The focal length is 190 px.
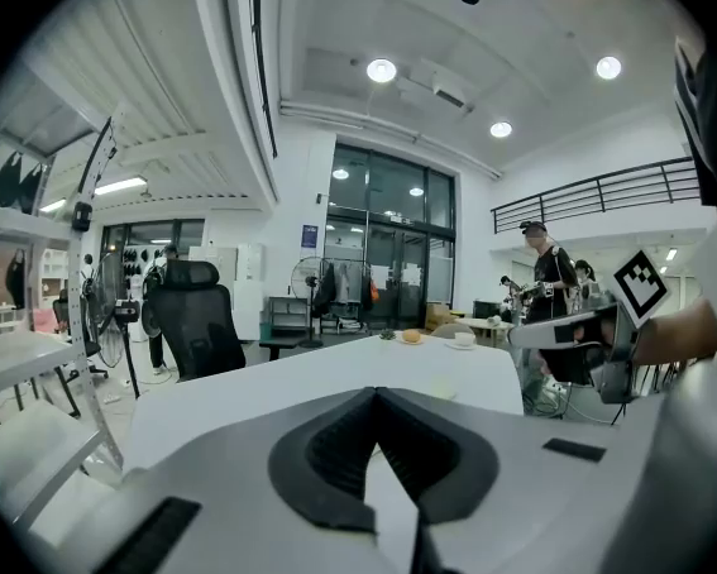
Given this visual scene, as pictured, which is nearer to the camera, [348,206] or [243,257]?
[243,257]

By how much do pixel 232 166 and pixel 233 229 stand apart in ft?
5.42

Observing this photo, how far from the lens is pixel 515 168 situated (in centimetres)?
370.3

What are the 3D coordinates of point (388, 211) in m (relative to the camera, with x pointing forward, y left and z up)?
(4.319, -0.702, 1.791)

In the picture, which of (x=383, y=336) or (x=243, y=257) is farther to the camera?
(x=243, y=257)

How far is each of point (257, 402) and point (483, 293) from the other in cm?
533.3

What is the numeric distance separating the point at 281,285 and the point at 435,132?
4833 millimetres

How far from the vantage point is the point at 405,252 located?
4.41 m

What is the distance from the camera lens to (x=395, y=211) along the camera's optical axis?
4.37m

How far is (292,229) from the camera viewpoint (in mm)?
3494

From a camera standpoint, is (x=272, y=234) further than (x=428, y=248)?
No

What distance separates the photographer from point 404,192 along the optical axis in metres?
4.45

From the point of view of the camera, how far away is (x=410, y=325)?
14.396ft

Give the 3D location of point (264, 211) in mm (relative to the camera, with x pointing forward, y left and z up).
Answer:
(3324, 1774, 1432)

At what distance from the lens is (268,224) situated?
337.6cm

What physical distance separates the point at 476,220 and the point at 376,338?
16.583 feet

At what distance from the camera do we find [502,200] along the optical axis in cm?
421.2
